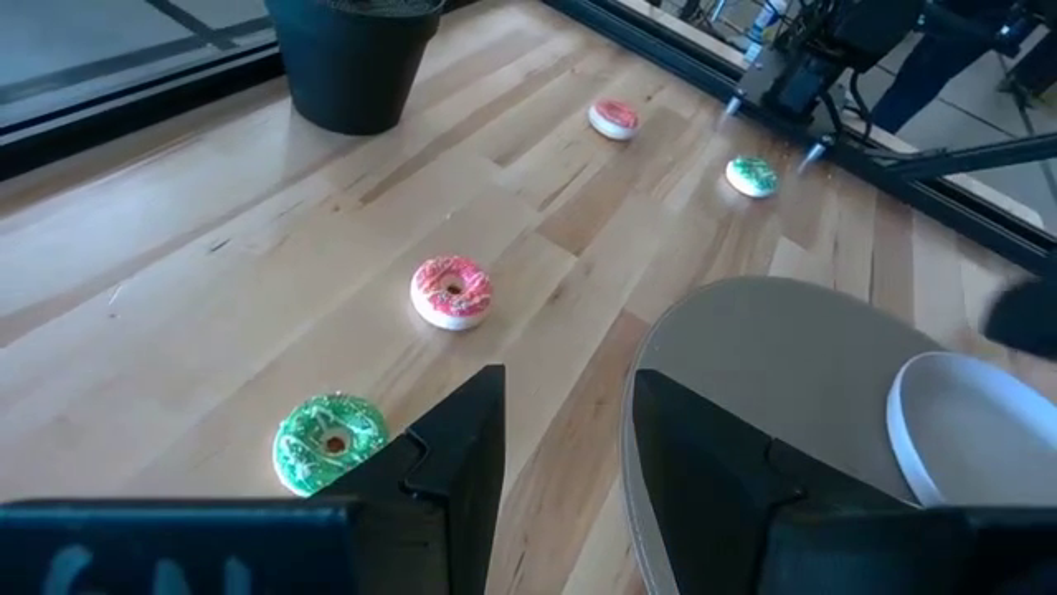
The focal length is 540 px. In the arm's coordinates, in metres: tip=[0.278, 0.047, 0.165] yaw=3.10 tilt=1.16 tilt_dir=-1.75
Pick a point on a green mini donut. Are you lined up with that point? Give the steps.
Green mini donut: at (331, 445)
Where the gripper would land if it went straight down: below the image
Error right in the image ≈ -0.059 m
Error up in the image ≈ 0.059 m
Image right, in the arm's axes = (cos(yaw), sin(yaw)) = (cos(3.10), sin(3.10)) = (-0.999, 0.042)
Image up, in the arm's axes = (-sin(yaw), cos(yaw)) = (-0.042, -0.999)
Move = error right × image right + error up × image up = -0.059 × (-0.999, 0.042) + 0.059 × (-0.042, -0.999) = (0.056, -0.061) m
Target = tip + move = (0.278, 0.047) + (0.056, -0.061) = (0.334, -0.014) m
Distance to move = √(0.056² + (-0.061)²) = 0.083 m
Lined up (within 0.02 m)? 0.083 ≥ 0.02, so no
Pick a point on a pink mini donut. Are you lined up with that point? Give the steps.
Pink mini donut: at (451, 290)
Where the gripper would land if it went straight down: below the image
Error right in the image ≈ -0.019 m
Error up in the image ≈ 0.160 m
Image right, in the arm's axes = (cos(yaw), sin(yaw)) = (cos(3.10), sin(3.10)) = (-0.999, 0.042)
Image up, in the arm's axes = (-sin(yaw), cos(yaw)) = (-0.042, -0.999)
Move = error right × image right + error up × image up = -0.019 × (-0.999, 0.042) + 0.160 × (-0.042, -0.999) = (0.012, -0.161) m
Target = tip + move = (0.278, 0.047) + (0.012, -0.161) = (0.290, -0.114) m
Distance to move = √(0.012² + (-0.161)²) = 0.161 m
Lined up (within 0.02 m)? 0.161 ≥ 0.02, so no
